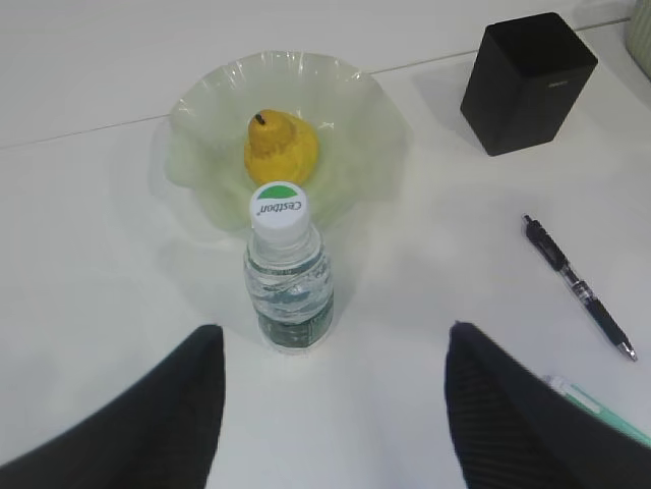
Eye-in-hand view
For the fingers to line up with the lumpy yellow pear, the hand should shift 44 mm left.
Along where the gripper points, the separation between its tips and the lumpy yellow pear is 325 mm.
